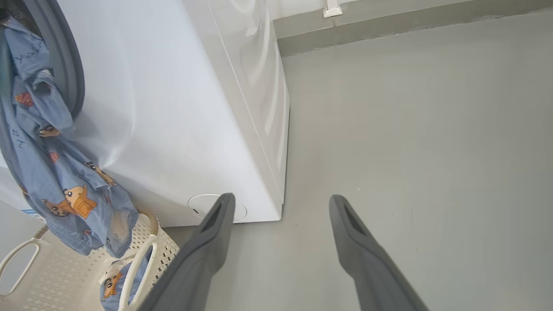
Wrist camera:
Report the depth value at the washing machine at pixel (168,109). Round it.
Approximately 0.27 metres.
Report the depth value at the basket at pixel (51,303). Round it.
Approximately 0.42 metres.
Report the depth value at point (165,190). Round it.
Approximately 0.40 metres.
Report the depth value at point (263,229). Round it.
Approximately 0.47 metres.
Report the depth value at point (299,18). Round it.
Approximately 0.94 metres.
